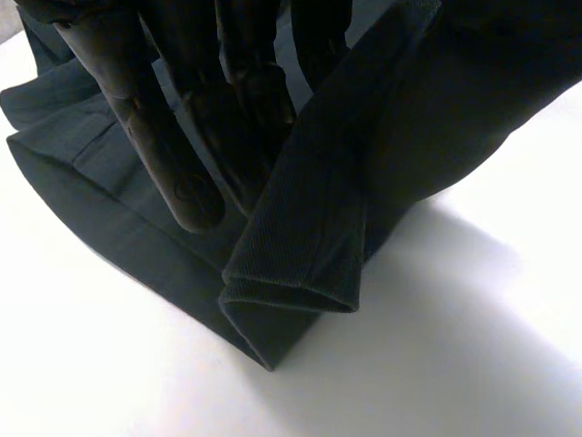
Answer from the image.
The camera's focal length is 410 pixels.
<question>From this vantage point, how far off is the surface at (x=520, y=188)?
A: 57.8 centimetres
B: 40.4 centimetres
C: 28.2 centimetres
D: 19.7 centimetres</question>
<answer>D</answer>
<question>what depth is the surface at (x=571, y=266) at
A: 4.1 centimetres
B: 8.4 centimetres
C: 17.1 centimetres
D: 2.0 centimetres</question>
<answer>C</answer>
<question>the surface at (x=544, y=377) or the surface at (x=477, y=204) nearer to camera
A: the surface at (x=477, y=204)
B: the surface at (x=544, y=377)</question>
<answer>B</answer>
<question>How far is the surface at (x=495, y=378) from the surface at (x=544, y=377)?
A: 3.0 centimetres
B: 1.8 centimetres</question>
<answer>B</answer>
